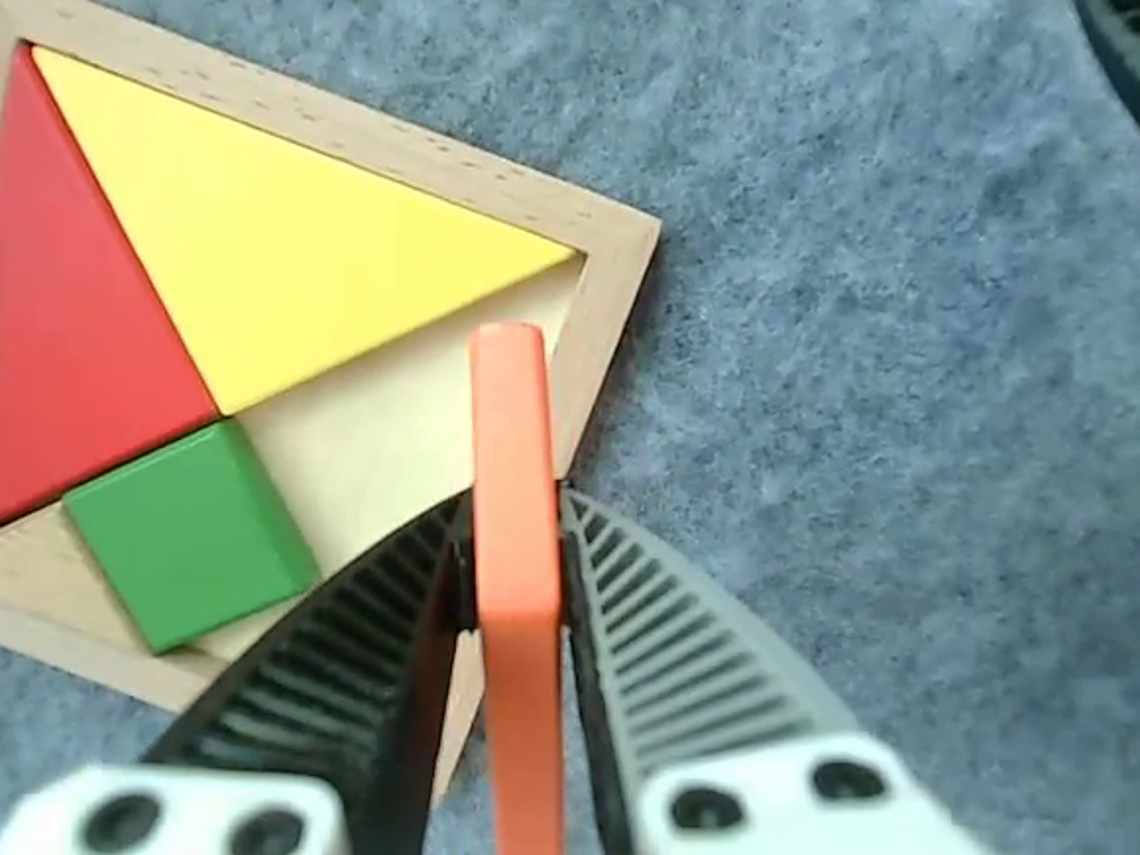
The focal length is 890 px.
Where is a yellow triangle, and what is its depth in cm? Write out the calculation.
Location: (287, 238)
Edge pixels: (211, 391), (304, 147)
Apparent span = √((304 - 211)² + (391 - 147)²) = 261 px
Actual span ≈ 4.6 cm
Distance = focal length × actual span / apparent span = 890 × 4.6 / 261 = 15.7 cm
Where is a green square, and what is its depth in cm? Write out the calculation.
Location: (189, 527)
Edge pixels: (107, 581), (279, 495)
Apparent span = √((279 - 107)² + (581 - 495)²) = 192 px
Actual span ≈ 3.8 cm
Distance = focal length × actual span / apparent span = 890 × 3.8 / 192 = 17.6 cm
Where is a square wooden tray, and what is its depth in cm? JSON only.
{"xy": [618, 287], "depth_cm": 14.8}
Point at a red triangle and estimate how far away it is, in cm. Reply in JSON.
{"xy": [50, 327], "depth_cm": 15.9}
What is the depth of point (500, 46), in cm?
14.9
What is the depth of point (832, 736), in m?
0.079
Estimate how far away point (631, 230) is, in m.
0.145
